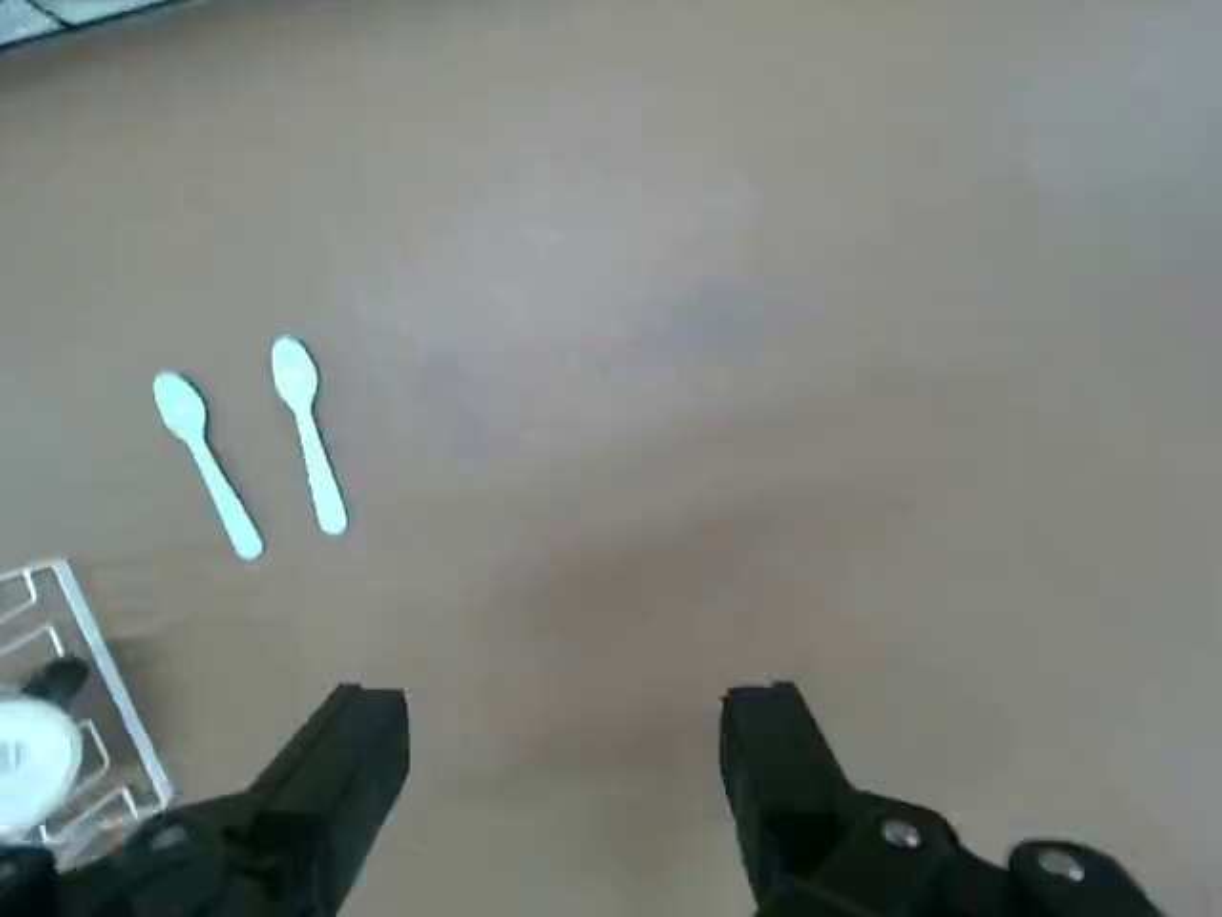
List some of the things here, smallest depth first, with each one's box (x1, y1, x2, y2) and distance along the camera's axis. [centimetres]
white plastic spoon: [153, 373, 263, 562], 57.4 cm
white plastic spoon: [271, 336, 348, 535], 57.6 cm
white wire rack: [0, 560, 174, 867], 62.5 cm

